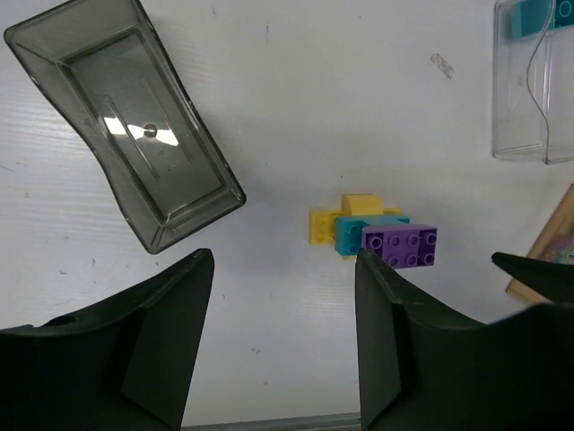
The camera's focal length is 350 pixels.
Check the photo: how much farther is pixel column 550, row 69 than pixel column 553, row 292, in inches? 5.9 inches
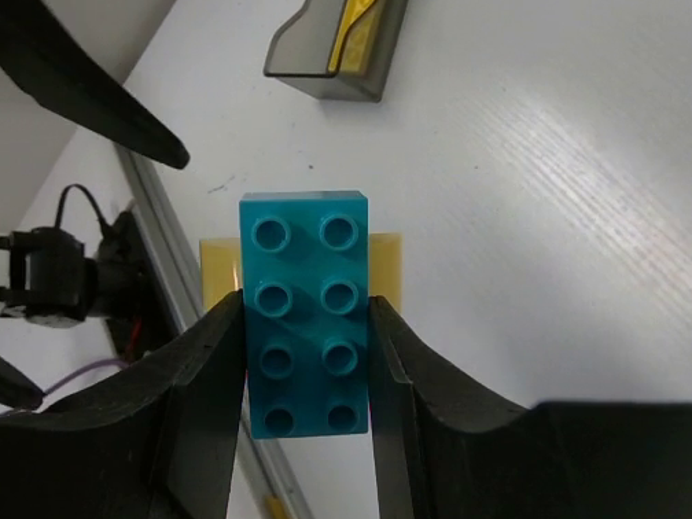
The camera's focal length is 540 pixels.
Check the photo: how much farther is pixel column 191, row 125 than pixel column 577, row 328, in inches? 10.2 inches
